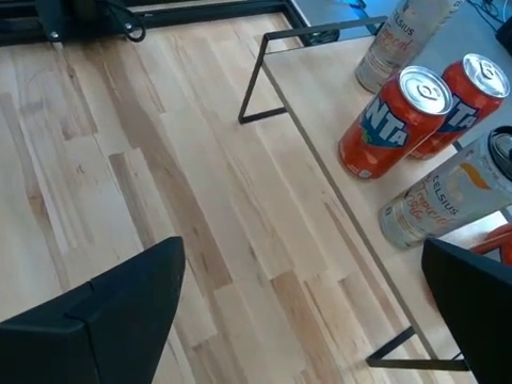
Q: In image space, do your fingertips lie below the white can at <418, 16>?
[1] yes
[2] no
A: 1
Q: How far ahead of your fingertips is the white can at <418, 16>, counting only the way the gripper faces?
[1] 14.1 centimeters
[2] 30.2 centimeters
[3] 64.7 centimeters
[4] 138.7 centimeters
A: 2
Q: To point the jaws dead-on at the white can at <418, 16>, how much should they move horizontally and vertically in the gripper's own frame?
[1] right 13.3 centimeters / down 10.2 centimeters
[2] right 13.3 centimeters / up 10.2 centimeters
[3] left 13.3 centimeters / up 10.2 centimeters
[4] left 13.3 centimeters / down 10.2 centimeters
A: 2
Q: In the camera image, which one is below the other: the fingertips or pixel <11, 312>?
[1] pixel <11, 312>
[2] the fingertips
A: 1
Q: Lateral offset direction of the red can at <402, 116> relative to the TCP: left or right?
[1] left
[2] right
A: 2
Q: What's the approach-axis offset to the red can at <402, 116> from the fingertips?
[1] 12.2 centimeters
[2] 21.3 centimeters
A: 2
